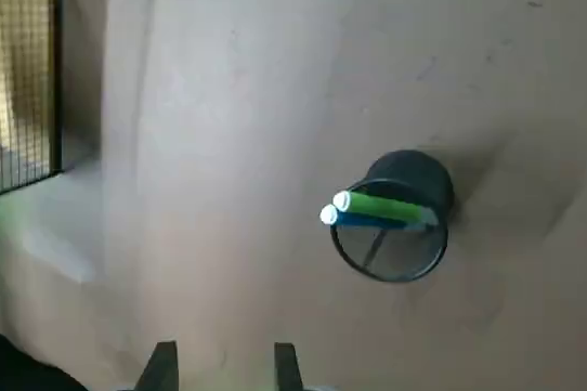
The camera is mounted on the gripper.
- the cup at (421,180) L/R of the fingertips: Right
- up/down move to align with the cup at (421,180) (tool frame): Up: 0.060 m
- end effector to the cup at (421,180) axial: 0.194 m
